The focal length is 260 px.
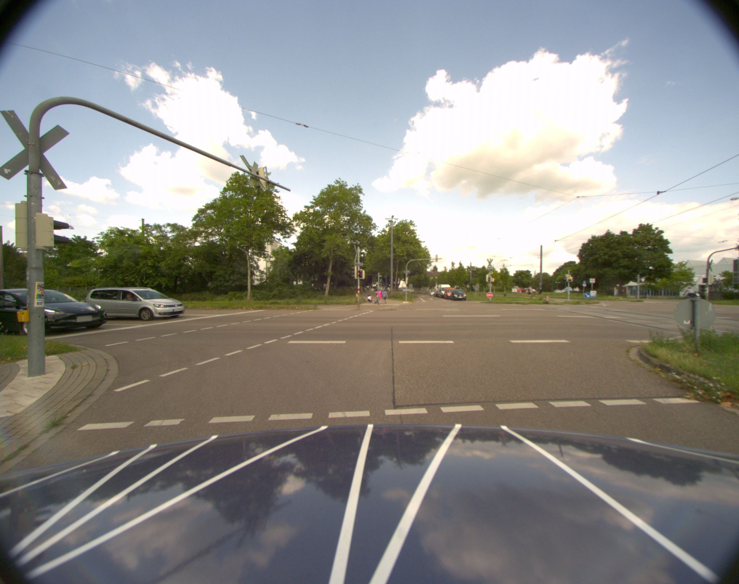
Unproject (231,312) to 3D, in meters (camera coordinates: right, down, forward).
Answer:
(-9.56, 1.17, 17.76)

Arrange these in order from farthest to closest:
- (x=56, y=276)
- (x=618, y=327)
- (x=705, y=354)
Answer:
(x=56, y=276)
(x=618, y=327)
(x=705, y=354)

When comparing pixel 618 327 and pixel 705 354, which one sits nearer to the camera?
pixel 705 354

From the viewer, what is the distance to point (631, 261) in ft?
146

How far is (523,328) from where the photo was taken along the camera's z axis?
32.8ft

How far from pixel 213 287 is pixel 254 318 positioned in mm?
22409

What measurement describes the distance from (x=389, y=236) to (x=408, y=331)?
37.9m

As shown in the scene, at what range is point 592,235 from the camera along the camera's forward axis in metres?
49.2

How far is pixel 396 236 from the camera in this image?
136 feet

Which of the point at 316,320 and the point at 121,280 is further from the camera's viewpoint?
the point at 121,280

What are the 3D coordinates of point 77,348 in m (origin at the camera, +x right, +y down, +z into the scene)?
(-8.49, 1.55, 7.51)

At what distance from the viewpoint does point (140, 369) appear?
557 centimetres

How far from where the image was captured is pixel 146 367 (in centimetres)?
570

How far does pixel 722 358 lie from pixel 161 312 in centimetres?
1854

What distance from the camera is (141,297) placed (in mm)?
13644

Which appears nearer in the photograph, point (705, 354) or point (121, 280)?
point (705, 354)

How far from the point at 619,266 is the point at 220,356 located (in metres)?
60.2

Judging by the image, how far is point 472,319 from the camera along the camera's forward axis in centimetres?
1320

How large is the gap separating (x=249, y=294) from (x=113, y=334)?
66.5 feet

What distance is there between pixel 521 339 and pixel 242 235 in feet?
89.5

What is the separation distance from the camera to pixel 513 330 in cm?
958

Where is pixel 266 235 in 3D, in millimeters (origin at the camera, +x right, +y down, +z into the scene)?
(-10178, -5795, 25228)

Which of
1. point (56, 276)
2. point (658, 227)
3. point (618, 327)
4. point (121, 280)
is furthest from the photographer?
point (658, 227)
